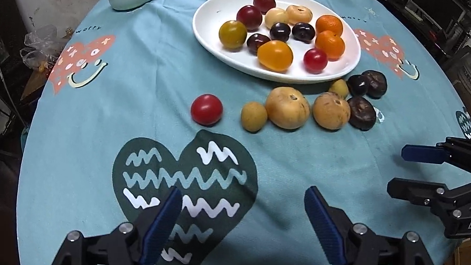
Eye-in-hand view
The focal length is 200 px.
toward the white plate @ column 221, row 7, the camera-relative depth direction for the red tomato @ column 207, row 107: farther
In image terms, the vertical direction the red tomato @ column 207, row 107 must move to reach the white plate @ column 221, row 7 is up.
